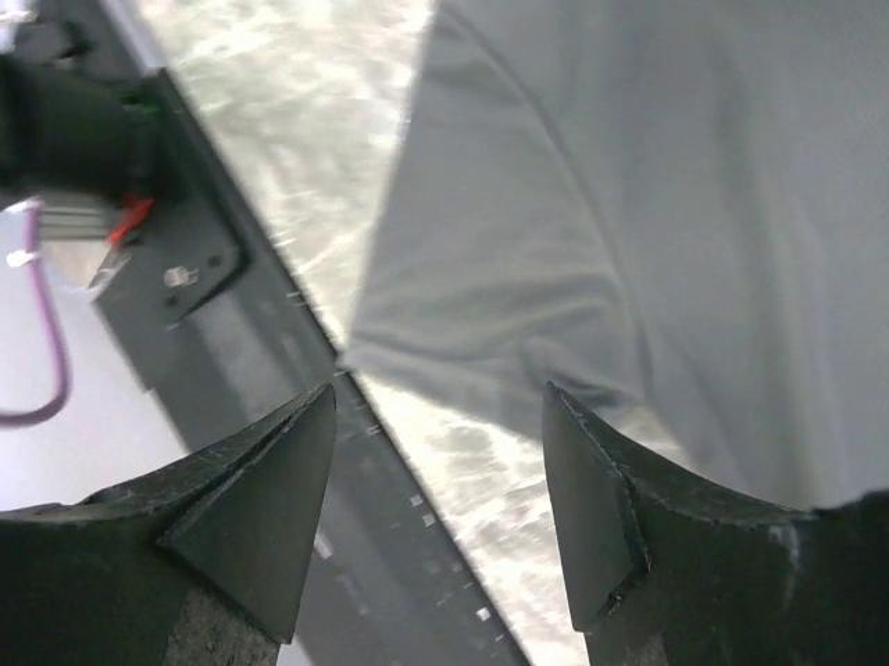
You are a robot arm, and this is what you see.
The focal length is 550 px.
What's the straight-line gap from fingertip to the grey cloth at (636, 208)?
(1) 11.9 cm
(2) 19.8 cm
1
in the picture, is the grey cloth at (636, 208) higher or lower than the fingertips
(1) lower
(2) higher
2
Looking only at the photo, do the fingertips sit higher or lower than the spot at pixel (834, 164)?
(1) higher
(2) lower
2
